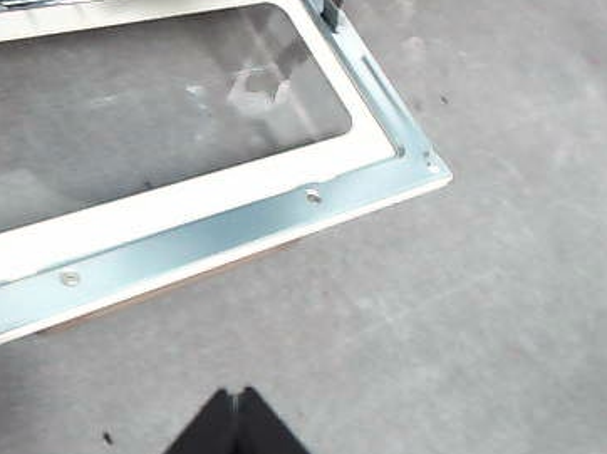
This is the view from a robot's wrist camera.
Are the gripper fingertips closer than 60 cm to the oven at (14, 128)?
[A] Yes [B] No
A
